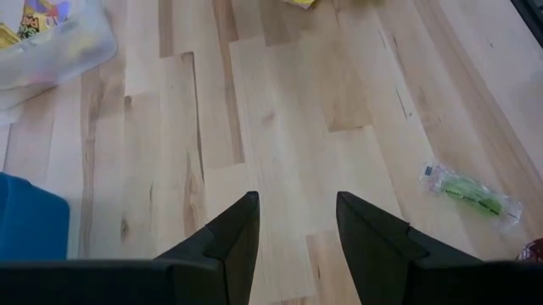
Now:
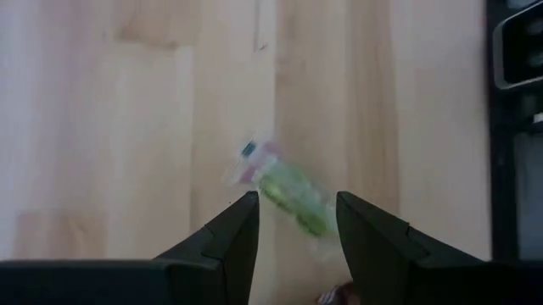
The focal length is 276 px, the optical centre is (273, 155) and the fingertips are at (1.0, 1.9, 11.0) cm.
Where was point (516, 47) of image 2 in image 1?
out of view
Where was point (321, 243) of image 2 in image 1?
[500, 219]
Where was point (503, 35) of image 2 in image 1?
out of view
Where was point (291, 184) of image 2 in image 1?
[464, 184]
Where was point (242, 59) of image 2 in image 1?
[400, 124]
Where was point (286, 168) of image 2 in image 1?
[456, 176]
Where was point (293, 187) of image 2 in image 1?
[467, 186]
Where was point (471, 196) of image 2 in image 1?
out of view
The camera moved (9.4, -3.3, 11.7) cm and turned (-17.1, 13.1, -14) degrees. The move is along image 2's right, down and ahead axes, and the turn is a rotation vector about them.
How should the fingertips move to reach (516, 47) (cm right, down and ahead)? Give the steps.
Same point in image 1: out of view, so can't triangulate
Depth by eye: about 15.6 cm
Right of the camera: about 13.9 cm
Down from the camera: about -6.2 cm
From the fingertips = (right, down, depth) - fingertips = (13.9, -6.2, 15.6) - (1.0, 1.9, 11.0) = (12.9, -8.1, 4.6) cm
Is that point where the fingertips would close? no
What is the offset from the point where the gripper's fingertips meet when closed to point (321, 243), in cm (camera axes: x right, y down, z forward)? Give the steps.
Same point in image 1: (500, 219)
Lens distortion: small
Without the rotation = (500, 219) rotated by (17.1, -13.1, 14) degrees = (395, 170)
Disparity in x = 395 - 321 = 74 px
Pixels from centre = 395 - 273 = 122 px
Depth = (focal length * move right - pixels from centre * move ahead) / disparity = (276 * 9.4 - 122 * 11.7) / 74 = (2594.4 - 1427.4) / 74 = 1167 / 74 = 15.8 cm
Right of the camera = (x - centre x) * depth / focal length = (321 - 273) * 15.8 / 276 = 2.7 cm
Down from the camera = (y - centre y) * depth / focal length = (243 - 155) * 15.8 / 276 = 5.0 cm
From the fingertips = (right, down, depth) - fingertips = (2.7, 5.0, 15.8) - (1.0, 1.9, 11.0) = (1.7, 3.1, 4.8) cm
Is that point where the fingertips would close? no
